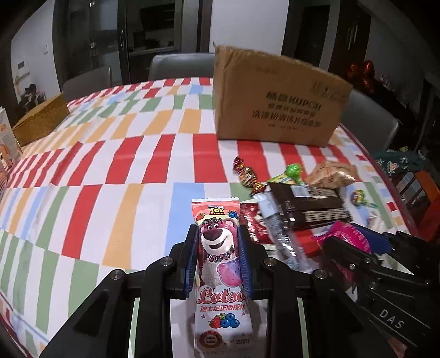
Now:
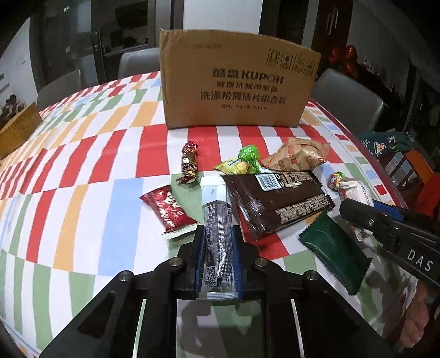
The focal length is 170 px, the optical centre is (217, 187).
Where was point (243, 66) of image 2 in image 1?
[292, 92]
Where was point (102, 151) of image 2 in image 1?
[153, 153]
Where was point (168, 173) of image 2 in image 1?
[226, 181]
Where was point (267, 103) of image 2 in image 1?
[305, 126]
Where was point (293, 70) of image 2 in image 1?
[329, 99]
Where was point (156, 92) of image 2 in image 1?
[195, 100]
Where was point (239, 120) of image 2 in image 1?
[281, 138]
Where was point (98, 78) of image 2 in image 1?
[121, 76]
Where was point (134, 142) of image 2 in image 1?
[186, 147]
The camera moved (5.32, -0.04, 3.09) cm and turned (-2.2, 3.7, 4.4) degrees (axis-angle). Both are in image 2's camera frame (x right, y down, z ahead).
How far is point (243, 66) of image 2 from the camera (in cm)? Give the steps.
Same point in image 1: (292, 92)
Lens distortion: too large to triangulate
Depth ≈ 17.9 cm
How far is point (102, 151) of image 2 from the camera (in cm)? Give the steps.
Same point in image 1: (153, 153)
Lens distortion: too large to triangulate
Depth ≈ 20.9 cm
